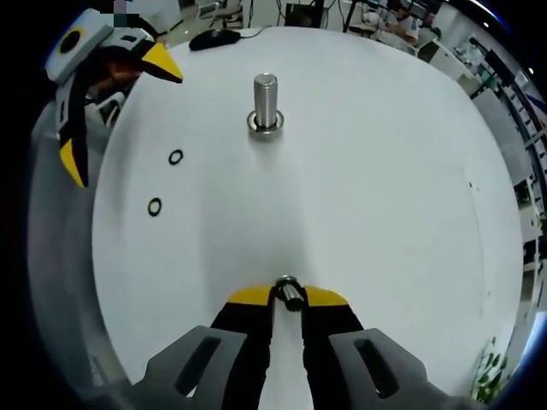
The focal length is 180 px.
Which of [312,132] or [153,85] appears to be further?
[153,85]

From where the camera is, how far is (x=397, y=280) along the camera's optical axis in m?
0.142

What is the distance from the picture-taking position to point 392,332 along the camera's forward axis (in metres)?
0.126

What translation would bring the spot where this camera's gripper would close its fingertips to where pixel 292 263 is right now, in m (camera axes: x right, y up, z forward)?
(0.006, 0.017, 0.018)

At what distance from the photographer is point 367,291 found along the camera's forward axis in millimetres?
139

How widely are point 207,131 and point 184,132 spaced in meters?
0.030

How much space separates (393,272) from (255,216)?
142 mm

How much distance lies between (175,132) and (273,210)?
15.0cm

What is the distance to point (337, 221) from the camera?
0.155 meters

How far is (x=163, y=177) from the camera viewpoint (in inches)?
6.24

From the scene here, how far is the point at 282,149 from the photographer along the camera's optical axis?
17.2 centimetres

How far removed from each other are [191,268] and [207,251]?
2.2 cm

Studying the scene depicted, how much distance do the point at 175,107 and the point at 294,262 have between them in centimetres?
24.0

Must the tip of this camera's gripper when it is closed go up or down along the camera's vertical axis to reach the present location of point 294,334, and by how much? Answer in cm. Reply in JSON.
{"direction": "down", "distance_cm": 4.5}

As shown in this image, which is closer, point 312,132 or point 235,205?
point 235,205

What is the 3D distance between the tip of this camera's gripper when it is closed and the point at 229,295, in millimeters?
48

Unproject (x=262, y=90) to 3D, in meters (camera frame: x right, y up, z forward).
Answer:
(-0.014, 0.091, 0.118)

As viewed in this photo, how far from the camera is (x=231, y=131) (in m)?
0.176

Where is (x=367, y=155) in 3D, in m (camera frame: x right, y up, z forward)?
(0.096, 0.059, 0.177)

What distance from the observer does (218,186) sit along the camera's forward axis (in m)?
0.158

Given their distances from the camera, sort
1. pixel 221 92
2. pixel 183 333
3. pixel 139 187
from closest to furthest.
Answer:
pixel 183 333 < pixel 139 187 < pixel 221 92

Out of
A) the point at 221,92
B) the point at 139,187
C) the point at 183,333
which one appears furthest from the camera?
the point at 221,92

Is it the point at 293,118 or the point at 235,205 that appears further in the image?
the point at 293,118

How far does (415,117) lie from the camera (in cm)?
20.9

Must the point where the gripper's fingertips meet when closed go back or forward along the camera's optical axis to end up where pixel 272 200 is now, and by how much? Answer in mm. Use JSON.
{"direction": "forward", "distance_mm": 32}

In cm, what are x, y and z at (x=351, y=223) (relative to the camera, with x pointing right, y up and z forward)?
(6.4, -1.3, 15.5)

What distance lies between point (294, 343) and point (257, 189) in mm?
142
